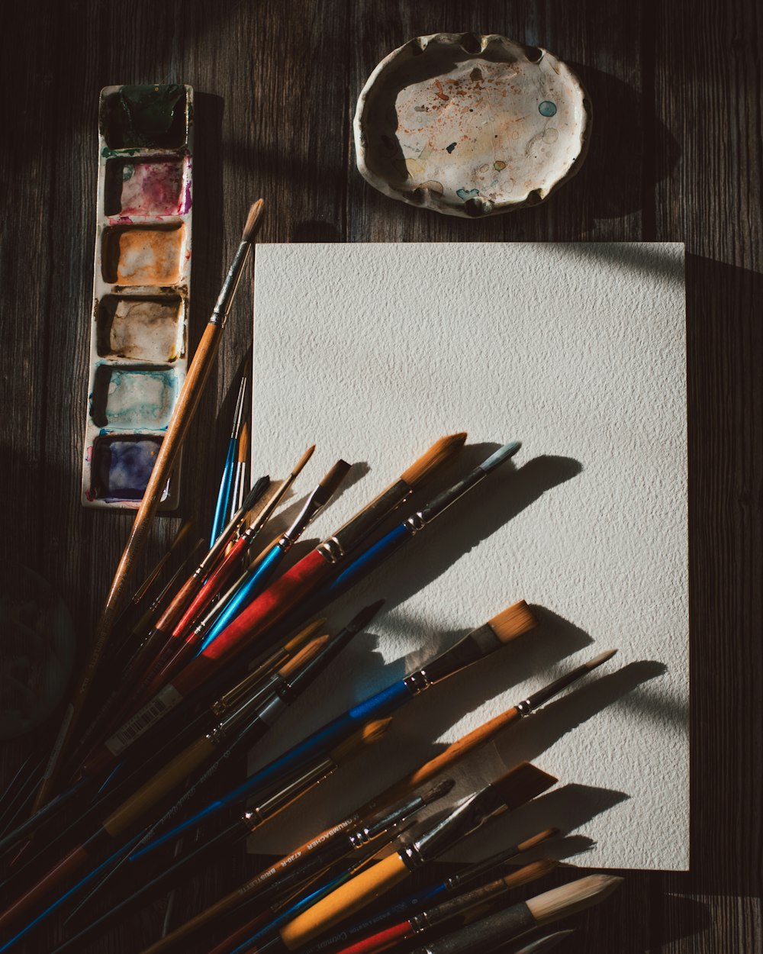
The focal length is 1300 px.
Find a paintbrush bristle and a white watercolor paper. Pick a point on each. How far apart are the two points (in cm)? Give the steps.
Paintbrush bristle: at (572, 897), depth ≈ 58.5 cm
White watercolor paper: at (512, 530), depth ≈ 62.6 cm
Difference across the image ≈ 16.6 cm
Depth difference = 62.6 - 58.5 = 4.1 cm
Total distance = sqrt(difference across the image^2 + depth difference^2) = sqrt(16.6^2 + 4.1^2) = 17.1 cm
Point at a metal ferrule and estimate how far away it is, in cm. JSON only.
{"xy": [365, 521], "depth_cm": 61.1}
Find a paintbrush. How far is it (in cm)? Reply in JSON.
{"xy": [151, 495], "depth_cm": 61.9}
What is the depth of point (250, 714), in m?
0.607
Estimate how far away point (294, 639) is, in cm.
60.9
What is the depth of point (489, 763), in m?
0.613
